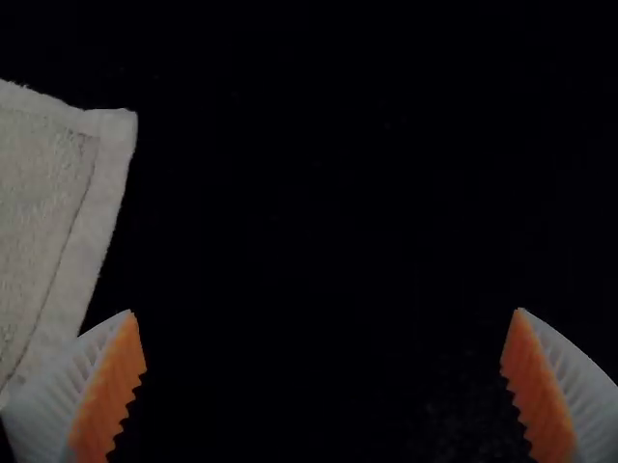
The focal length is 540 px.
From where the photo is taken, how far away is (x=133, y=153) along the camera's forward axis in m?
0.158

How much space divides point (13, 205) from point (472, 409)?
164mm

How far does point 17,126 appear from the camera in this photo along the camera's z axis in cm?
15.1

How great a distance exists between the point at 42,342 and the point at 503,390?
150 mm

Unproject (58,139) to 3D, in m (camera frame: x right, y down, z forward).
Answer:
(-0.084, -0.033, 0.152)

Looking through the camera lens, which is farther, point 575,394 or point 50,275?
point 50,275

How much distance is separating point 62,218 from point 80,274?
0.063 ft

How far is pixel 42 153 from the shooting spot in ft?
0.493

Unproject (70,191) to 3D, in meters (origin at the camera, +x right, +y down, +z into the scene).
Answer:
(-0.076, -0.016, 0.149)

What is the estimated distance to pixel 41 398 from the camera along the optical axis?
0.300 ft

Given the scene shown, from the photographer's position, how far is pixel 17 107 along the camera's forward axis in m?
0.152

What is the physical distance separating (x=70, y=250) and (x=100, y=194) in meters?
0.020

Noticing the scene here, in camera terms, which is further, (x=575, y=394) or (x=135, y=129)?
(x=135, y=129)

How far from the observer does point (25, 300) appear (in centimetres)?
13.8

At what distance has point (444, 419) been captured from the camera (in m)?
0.160

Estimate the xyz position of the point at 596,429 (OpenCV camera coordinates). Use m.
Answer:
(0.055, 0.037, 0.084)

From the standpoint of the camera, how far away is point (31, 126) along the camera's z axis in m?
0.152

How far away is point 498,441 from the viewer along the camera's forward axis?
0.530 ft

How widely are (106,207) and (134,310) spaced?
0.104 ft

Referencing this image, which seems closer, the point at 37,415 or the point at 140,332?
the point at 37,415

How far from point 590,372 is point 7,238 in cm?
16.6
